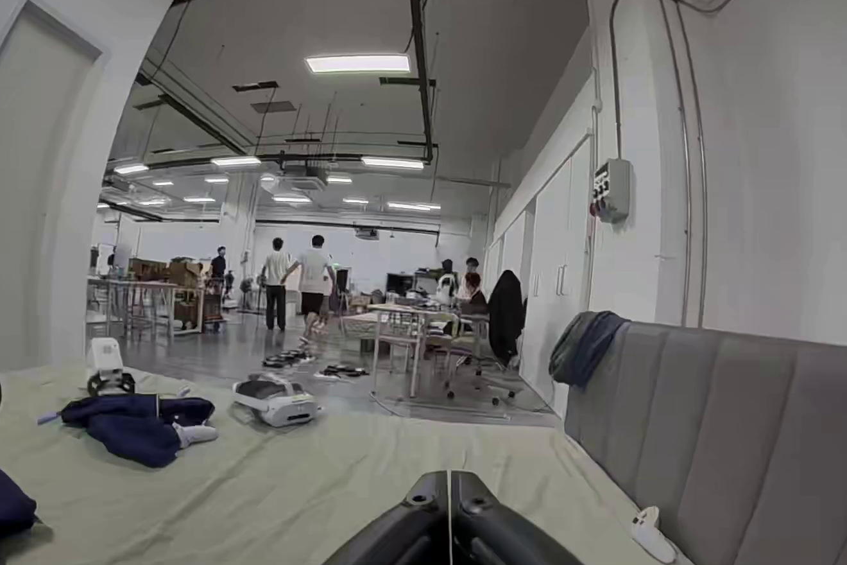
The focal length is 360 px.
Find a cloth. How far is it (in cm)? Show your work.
Pixel: (586, 337)
Edges: (559, 382), (603, 311)
Size in the image = √((603 − 559)² + (382 − 311)²) = 84 px
Physical size ≈ 23.3 cm
Depth = focal length × physical size / size in the image = 360 × 23.3 / 84 = 99.9 cm
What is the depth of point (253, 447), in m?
0.726
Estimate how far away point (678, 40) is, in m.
1.624
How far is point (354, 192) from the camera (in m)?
6.235
